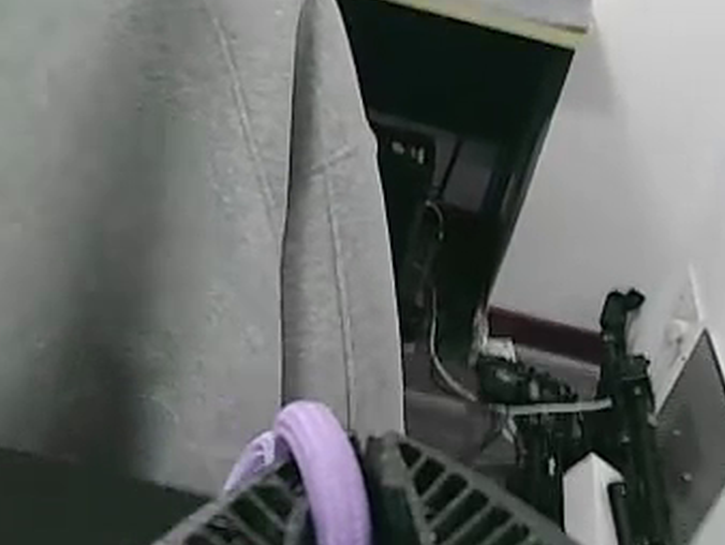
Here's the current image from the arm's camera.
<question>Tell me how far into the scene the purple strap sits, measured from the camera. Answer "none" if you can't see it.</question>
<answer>11.7 centimetres</answer>
